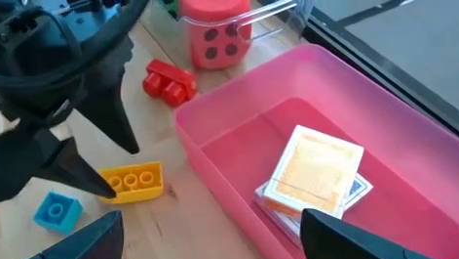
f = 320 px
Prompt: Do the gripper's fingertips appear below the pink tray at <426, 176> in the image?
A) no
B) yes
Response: B)

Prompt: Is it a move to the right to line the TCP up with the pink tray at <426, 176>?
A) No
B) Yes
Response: B)

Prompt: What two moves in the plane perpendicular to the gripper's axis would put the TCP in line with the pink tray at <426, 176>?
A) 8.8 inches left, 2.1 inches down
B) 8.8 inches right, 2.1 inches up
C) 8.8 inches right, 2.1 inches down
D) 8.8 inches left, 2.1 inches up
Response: C)

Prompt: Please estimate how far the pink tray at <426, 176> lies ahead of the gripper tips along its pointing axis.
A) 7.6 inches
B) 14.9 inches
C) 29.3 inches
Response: A)

